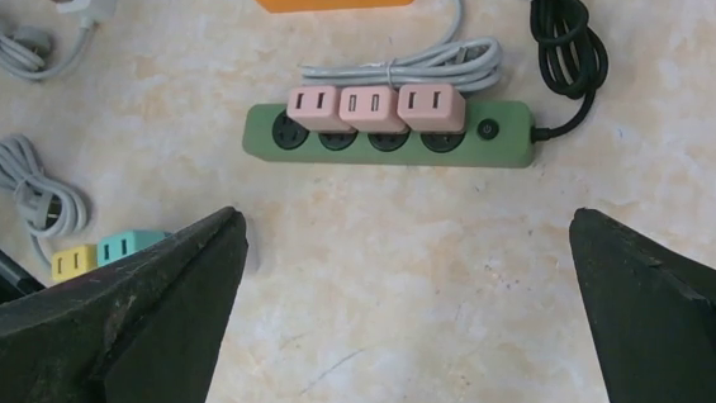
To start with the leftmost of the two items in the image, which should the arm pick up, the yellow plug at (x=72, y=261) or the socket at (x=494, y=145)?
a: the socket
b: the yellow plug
b

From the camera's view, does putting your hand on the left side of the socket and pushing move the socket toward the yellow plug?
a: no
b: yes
a

